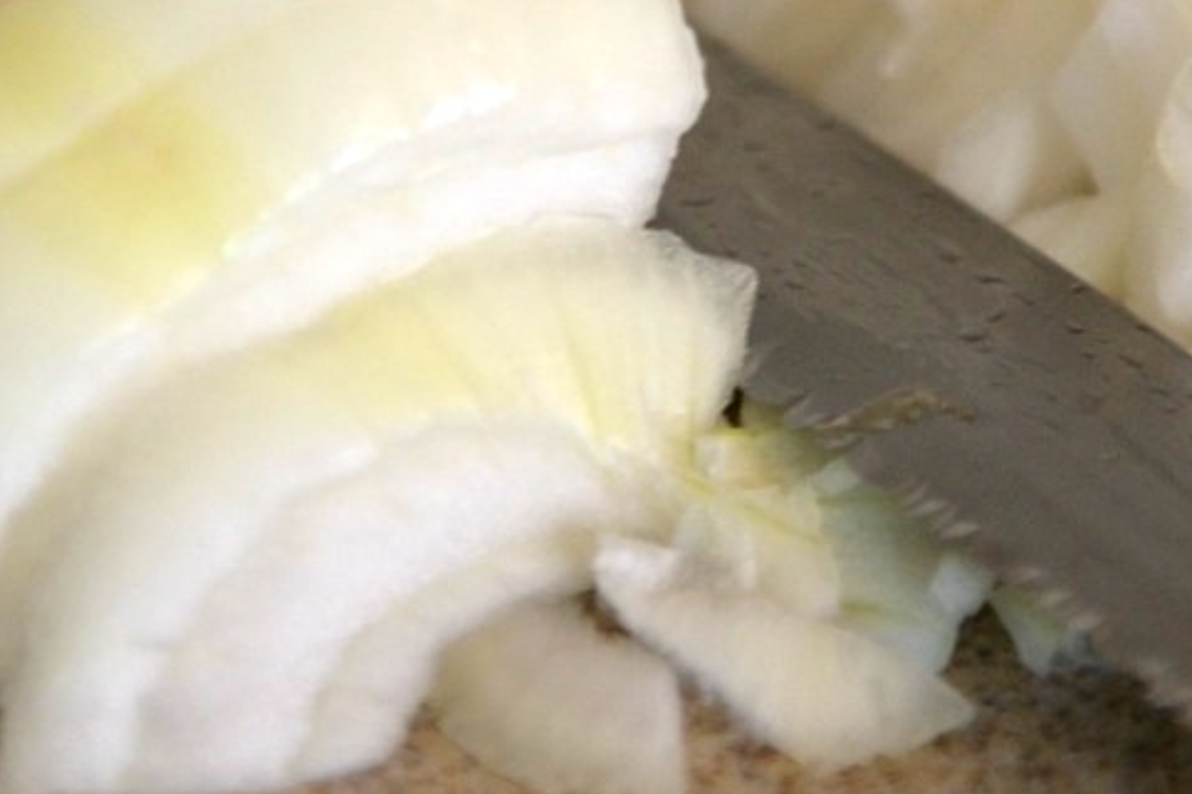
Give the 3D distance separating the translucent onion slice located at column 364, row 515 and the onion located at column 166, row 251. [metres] about 0.018 m
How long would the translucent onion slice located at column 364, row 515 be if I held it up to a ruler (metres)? about 0.045 m
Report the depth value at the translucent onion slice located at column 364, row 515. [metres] about 0.218 m
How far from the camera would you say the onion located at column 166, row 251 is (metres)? about 0.211 m
